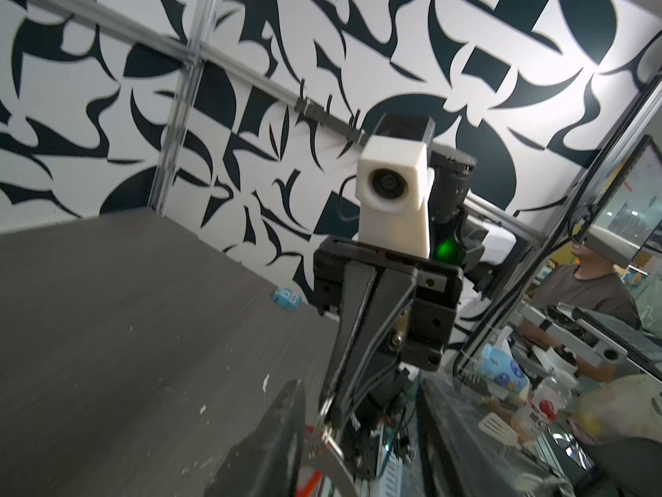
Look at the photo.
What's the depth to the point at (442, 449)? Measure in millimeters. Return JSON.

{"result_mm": 66}

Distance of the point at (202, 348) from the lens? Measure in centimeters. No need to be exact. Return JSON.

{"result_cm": 54}

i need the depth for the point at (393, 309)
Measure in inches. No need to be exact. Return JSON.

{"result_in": 6}

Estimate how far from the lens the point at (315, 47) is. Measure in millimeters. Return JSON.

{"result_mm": 688}

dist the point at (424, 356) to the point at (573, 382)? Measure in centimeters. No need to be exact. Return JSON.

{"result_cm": 73}

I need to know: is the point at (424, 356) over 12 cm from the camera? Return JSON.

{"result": true}

